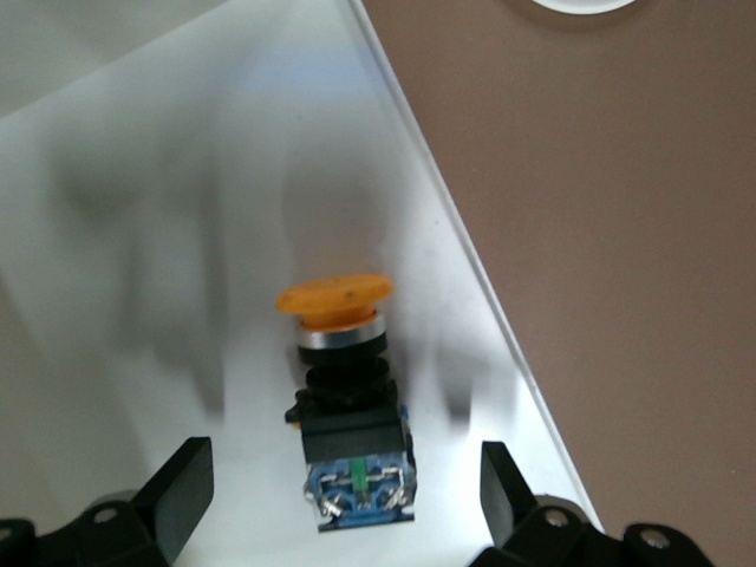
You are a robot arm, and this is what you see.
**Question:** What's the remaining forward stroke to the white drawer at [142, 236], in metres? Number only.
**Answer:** 0.021

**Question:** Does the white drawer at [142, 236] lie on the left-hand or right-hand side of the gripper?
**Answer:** left

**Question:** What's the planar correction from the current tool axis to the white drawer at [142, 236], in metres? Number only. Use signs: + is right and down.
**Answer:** [-0.081, -0.077]

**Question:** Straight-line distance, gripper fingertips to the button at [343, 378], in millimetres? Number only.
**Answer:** 33

